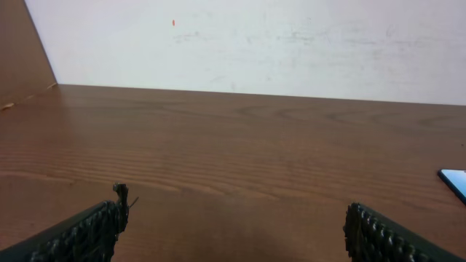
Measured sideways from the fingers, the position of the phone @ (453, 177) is 33 centimetres to the right.
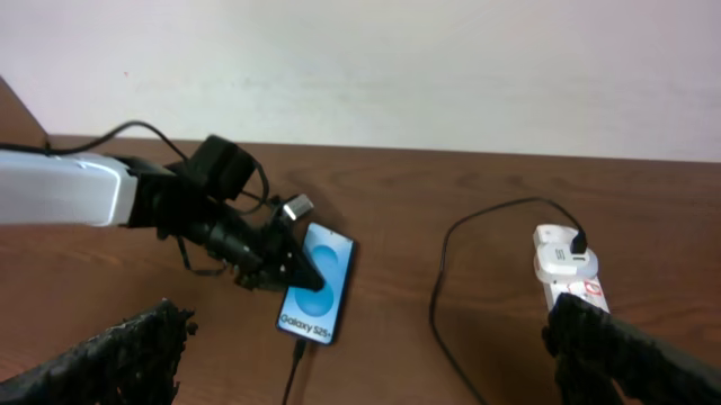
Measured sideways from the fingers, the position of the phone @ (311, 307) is 6 centimetres to the left.
